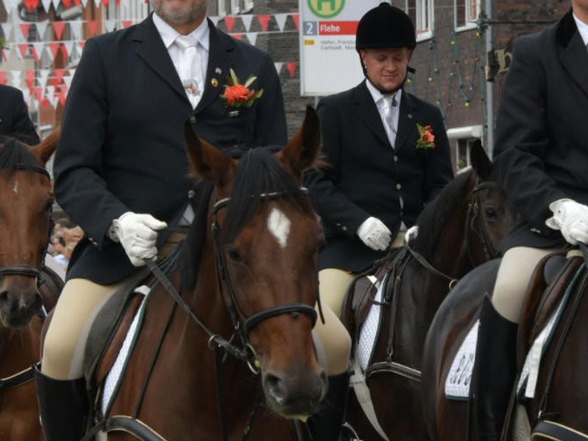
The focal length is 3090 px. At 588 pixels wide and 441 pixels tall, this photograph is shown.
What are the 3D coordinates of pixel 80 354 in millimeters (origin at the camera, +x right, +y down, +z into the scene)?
(-806, 506, 11677)

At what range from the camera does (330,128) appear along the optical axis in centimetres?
1804

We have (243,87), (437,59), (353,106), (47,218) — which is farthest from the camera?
(437,59)

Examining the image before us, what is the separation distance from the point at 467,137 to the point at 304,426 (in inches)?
2044

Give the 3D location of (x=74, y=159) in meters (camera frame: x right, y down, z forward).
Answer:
(-0.83, -0.23, 11.65)

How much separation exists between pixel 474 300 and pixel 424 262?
326cm

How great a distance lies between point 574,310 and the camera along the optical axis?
35.7 ft

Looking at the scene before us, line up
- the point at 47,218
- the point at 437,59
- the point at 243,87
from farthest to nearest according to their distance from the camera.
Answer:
the point at 437,59
the point at 47,218
the point at 243,87

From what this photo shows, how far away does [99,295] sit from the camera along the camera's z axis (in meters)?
11.9

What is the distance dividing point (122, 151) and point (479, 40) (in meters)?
47.7

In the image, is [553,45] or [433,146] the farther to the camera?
[433,146]

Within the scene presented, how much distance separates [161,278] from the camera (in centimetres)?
1096

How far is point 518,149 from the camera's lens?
1196 cm

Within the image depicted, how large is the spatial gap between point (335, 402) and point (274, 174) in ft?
5.93

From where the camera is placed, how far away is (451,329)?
13.6 metres

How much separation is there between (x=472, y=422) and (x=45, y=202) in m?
2.91

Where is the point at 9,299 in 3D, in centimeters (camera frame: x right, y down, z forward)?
(-124, 35, 1348)

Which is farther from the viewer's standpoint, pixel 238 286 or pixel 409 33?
pixel 409 33

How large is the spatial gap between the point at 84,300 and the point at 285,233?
2.33m

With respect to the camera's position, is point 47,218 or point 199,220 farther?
point 47,218

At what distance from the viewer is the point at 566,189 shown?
12.0 metres

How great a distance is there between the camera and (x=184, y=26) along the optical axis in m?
12.0

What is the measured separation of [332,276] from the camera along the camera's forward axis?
18310mm
